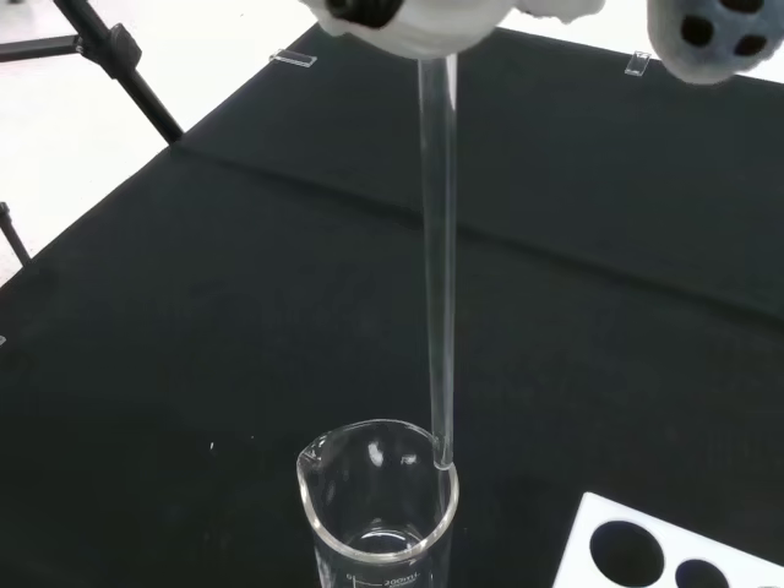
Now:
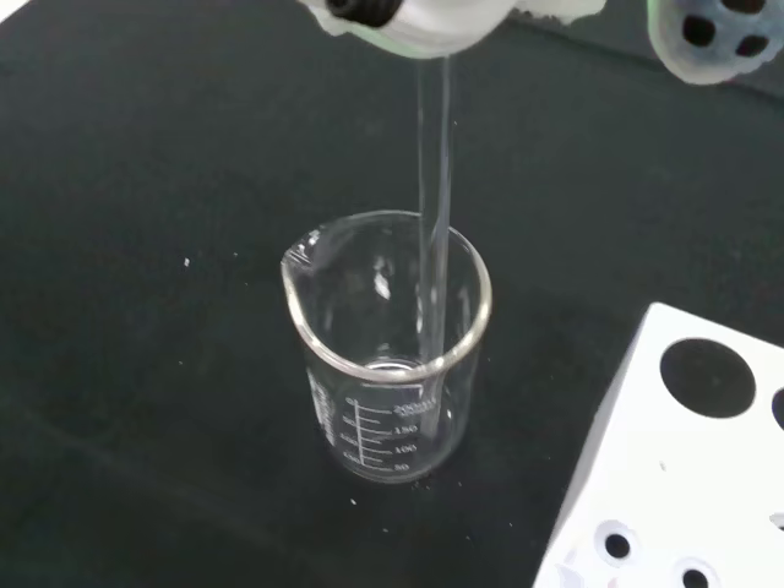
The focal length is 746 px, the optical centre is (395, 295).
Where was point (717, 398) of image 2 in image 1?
[635, 571]
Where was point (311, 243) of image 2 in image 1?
[319, 445]
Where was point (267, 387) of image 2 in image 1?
[279, 556]
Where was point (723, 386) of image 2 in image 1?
[640, 556]
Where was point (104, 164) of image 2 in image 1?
[143, 358]
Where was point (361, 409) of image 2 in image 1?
[358, 583]
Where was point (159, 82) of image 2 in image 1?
[189, 285]
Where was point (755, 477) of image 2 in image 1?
out of view
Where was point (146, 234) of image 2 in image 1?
[177, 419]
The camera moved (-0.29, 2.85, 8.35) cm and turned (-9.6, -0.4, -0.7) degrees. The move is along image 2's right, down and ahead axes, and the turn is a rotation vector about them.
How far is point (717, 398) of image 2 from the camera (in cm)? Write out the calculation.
In image 1: (635, 571)
Lens distortion: small
Without the rotation = (635, 571) rotated by (9.6, 0.4, 0.7) degrees = (627, 439)
Shift in x = 627 − 717 = -90 px
Pixels from centre = 627 − 395 = 232 px
Depth = (focal length × move right − pixels from centre × move ahead) ÷ shift = (746 × (-0.29) − 232 × 8.35) ÷ (-90) = (-216.34 − 1937.2) ÷ (-90) = -2153.54 ÷ (-90) = 23.9 cm
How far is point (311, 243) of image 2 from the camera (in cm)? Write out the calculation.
In image 1: (319, 445)
Lens distortion: small
Without the rotation = (319, 445) rotated by (9.6, 0.4, 0.7) degrees = (325, 317)
Shift in y = 317 − 243 = 74 px
Pixels from centre = 317 − 295 = 22 px
Depth = (focal length × move down − pixels from centre × move ahead) ÷ shift = (746 × 2.85 − 22 × 8.35) ÷ 74 = (2126.1 − 183.7) ÷ 74 = 1942.4 ÷ 74 = 26.2 cm
